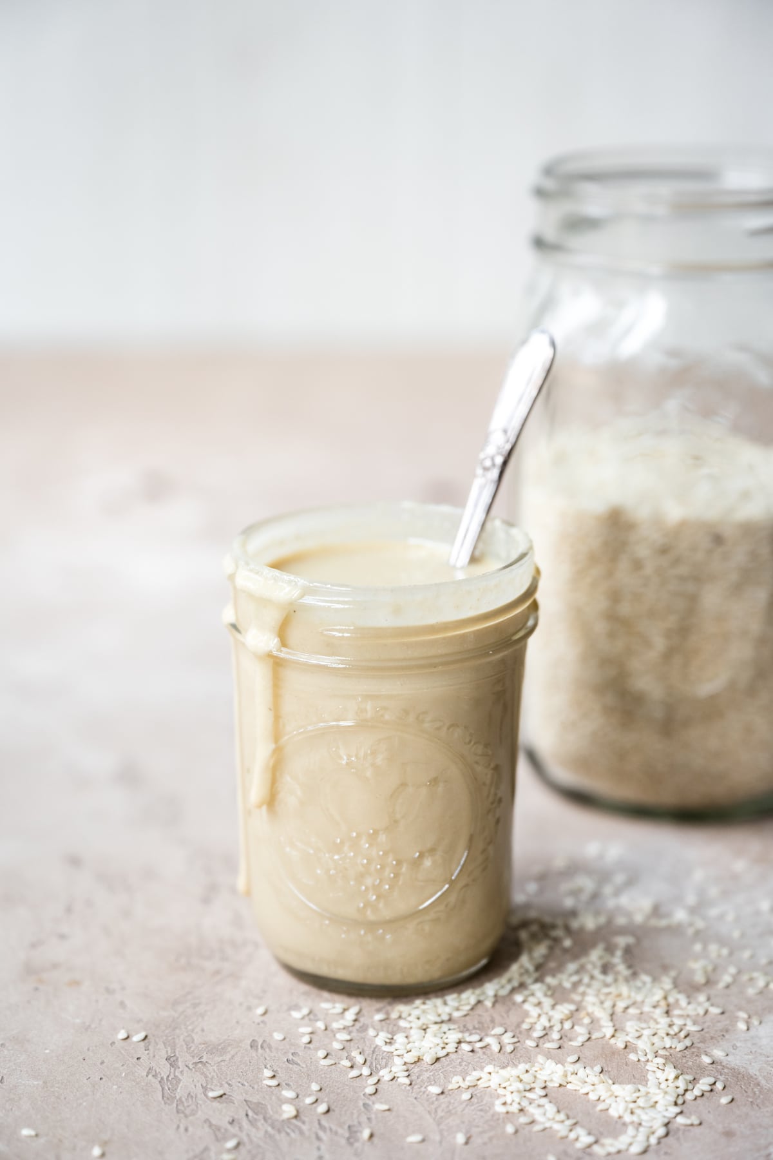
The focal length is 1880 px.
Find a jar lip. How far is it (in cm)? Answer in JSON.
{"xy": [395, 521], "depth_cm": 45.7}
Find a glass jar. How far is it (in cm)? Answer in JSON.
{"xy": [378, 751], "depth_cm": 41.4}
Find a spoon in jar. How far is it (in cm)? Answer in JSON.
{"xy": [502, 437], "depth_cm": 44.0}
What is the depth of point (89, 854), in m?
0.494
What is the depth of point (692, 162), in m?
0.557
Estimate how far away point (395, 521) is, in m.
0.457
